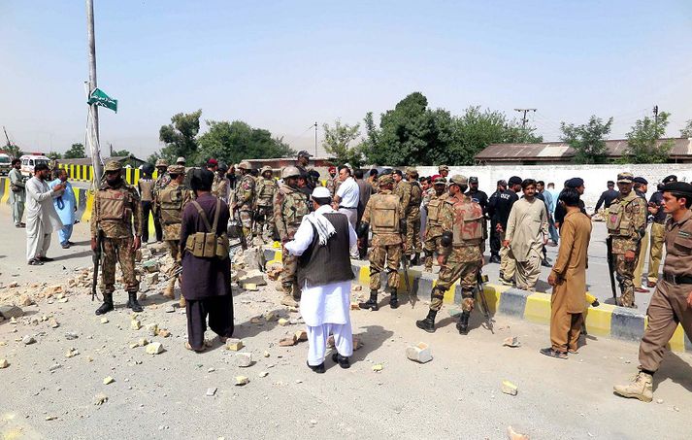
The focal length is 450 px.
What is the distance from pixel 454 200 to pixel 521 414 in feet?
8.81

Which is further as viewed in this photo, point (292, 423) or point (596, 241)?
point (596, 241)

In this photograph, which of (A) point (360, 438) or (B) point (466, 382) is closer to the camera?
(A) point (360, 438)

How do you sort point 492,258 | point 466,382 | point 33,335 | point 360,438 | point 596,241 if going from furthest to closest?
point 596,241 → point 492,258 → point 33,335 → point 466,382 → point 360,438

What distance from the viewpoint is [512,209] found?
21.3ft

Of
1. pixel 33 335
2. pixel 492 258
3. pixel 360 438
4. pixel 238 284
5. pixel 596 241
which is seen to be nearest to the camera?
pixel 360 438

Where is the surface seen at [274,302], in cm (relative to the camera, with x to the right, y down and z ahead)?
(-100, 115, 632)

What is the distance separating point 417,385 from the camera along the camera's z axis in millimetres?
3930

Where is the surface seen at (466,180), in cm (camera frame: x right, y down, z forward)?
(149, -49, 561)

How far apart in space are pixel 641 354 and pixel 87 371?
4875mm

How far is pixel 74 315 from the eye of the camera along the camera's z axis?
5641 mm

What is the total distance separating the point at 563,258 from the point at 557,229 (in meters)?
6.97

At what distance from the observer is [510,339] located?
486 centimetres

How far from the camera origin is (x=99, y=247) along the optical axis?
5.73 m

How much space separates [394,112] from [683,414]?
3512cm

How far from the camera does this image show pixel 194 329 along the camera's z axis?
15.0 feet

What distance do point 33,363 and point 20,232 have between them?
8937mm

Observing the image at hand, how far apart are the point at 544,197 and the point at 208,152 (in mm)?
46242

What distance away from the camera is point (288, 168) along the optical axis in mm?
5855

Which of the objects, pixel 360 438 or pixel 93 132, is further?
pixel 93 132

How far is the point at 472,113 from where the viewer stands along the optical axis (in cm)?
4634

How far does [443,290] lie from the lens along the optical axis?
521cm

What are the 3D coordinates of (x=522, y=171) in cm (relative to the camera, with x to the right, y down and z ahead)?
(815, -224, 2092)
